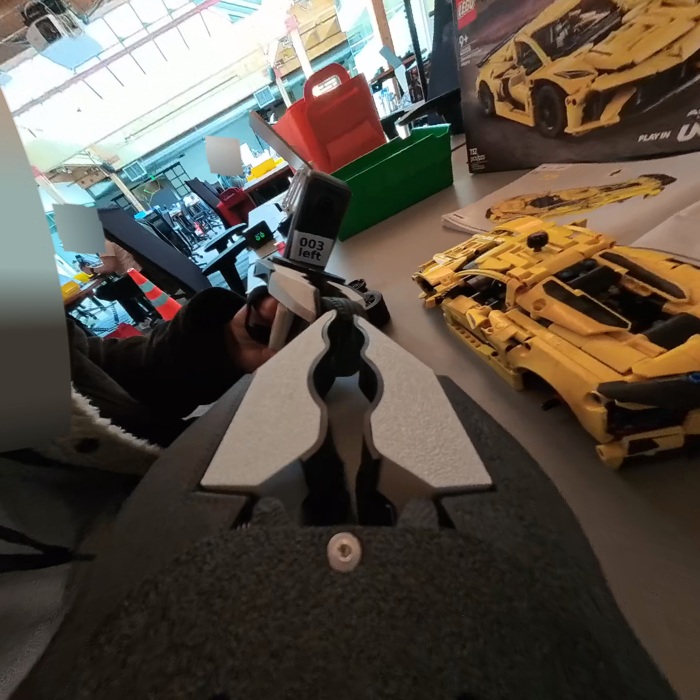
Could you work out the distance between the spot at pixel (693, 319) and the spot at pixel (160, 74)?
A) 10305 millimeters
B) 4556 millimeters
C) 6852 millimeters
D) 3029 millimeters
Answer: C
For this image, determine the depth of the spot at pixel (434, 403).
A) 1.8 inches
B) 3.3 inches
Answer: B
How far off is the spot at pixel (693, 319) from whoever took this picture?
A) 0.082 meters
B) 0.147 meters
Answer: B
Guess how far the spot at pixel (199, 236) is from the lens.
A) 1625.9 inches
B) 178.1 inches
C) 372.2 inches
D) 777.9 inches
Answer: B
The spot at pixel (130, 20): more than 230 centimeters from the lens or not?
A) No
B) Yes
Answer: B
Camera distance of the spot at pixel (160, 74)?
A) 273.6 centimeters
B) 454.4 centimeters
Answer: B
